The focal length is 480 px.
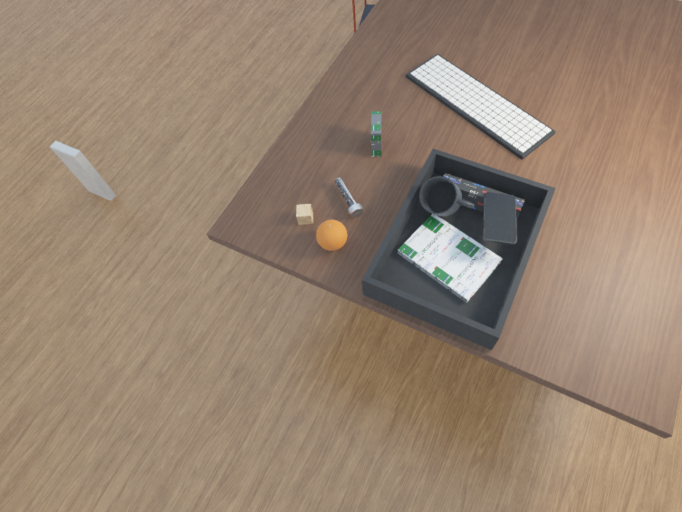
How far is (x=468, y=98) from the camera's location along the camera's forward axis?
1332 millimetres

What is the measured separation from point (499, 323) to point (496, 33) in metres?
1.000

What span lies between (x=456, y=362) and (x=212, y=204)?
1236mm

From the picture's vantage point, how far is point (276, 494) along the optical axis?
5.029 feet

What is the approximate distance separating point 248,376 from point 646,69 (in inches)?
62.62

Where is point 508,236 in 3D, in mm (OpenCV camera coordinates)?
(364, -43, 1034)

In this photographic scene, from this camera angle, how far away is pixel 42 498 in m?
1.582

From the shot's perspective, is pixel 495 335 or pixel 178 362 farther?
pixel 178 362

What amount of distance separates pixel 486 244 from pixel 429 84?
53.5cm

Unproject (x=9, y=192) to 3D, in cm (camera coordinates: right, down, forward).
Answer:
(-156.4, -29.9, 225.9)

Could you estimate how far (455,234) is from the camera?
1.116m

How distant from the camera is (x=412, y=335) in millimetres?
1759

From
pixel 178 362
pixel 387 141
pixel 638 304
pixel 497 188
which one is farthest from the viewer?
pixel 178 362

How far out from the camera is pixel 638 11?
1481 millimetres

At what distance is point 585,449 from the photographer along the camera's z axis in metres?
1.526

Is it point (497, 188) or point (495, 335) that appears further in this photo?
point (497, 188)

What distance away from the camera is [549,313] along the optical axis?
1.024 meters

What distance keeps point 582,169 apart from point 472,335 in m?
0.560

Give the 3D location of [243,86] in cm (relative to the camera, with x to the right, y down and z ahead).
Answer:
(-51.0, -88.2, 249.5)

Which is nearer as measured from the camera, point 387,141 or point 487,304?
point 487,304

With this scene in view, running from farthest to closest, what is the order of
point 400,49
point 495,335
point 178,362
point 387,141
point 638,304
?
point 178,362 > point 400,49 > point 387,141 > point 638,304 > point 495,335

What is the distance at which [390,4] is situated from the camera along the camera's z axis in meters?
1.594

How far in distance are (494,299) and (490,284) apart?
0.117 feet
